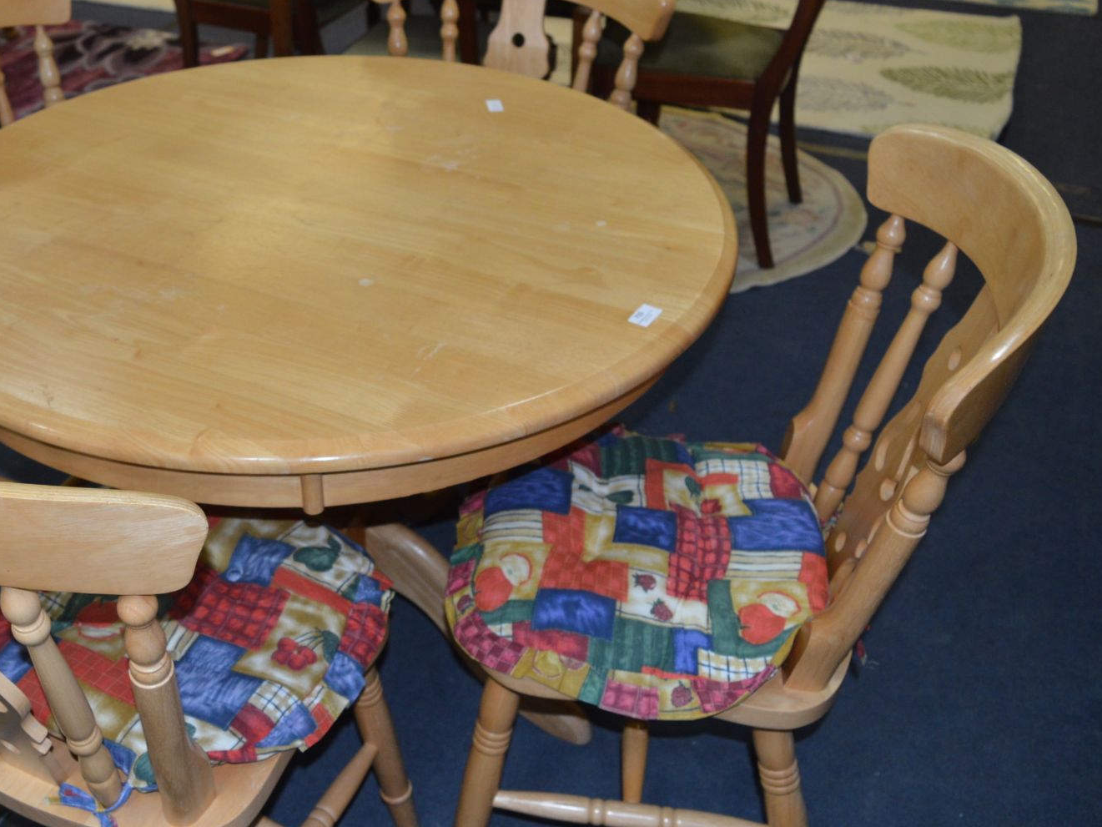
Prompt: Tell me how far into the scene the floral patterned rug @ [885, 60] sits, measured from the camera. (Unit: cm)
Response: Approximately 364.0 cm.

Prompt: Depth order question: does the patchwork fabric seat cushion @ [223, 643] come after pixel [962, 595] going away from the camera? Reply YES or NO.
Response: NO

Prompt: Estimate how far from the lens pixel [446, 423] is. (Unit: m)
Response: The depth is 1.300 m.

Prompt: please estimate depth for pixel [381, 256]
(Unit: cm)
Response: About 150.7 cm from the camera.

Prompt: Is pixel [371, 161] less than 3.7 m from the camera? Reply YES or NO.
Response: YES

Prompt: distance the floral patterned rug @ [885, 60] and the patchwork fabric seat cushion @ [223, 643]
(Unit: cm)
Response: Around 280.1 cm.

